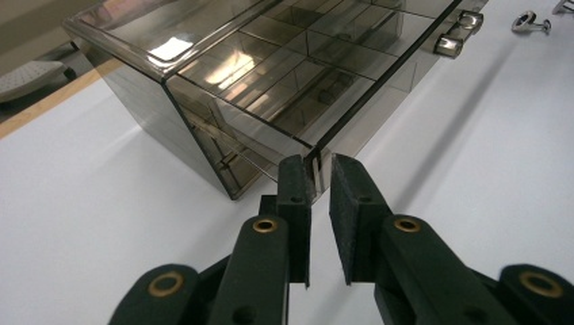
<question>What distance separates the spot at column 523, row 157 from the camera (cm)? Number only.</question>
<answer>19.4</answer>
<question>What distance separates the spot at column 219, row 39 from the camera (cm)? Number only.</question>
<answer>14.0</answer>
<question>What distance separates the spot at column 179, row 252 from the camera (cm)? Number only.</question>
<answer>19.0</answer>
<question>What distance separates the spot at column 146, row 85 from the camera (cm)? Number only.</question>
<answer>14.2</answer>
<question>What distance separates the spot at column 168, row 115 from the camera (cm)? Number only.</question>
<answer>15.9</answer>
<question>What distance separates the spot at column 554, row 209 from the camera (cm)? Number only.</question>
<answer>17.0</answer>
